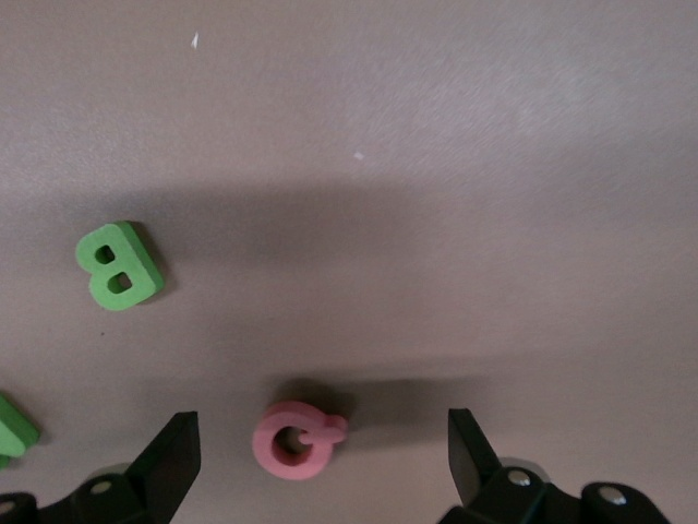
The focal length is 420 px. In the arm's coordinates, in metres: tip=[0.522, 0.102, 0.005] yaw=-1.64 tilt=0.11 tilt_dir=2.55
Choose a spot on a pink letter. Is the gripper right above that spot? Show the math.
Pink letter: pixel (289, 442)
Going straight down, the gripper lands at: (326, 400)
Gap right in the image ≈ -0.017 m
Gap up in the image ≈ -0.020 m
Image right, in the arm's axes = (cos(yaw), sin(yaw)) = (cos(-1.64), sin(-1.64)) = (-0.069, -0.998)
Image up, in the arm's axes = (-sin(yaw), cos(yaw)) = (0.998, -0.069)
Move = gap right × image right + gap up × image up = -0.017 × (-0.069, -0.998) + (-0.020) × (0.998, -0.069) = (-0.019, 0.018) m
New position = tip + move = (0.522, 0.102) + (-0.019, 0.018) = (0.503, 0.120) m
Length of the move = √((-0.019)² + 0.018²) = 0.026 m
Lined up (within 0.02 m)? 0.026 ≥ 0.02, so no
